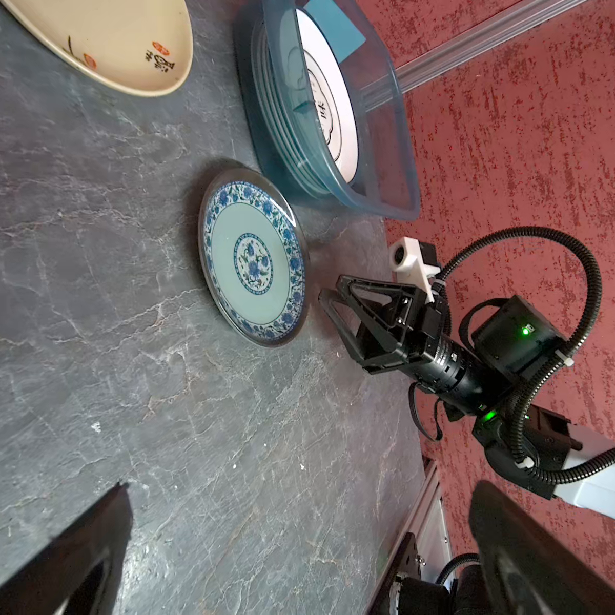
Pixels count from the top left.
The left/right gap between the gripper fingers and the cream plate at (125, 41) measures 119 millimeters to the left.
To line up with the blue-patterned plate at (251, 242), the gripper must shift left.
Along the gripper's pointing direction, the blue-patterned plate at (251, 242) lies ahead of the fingertips by 253 millimeters.
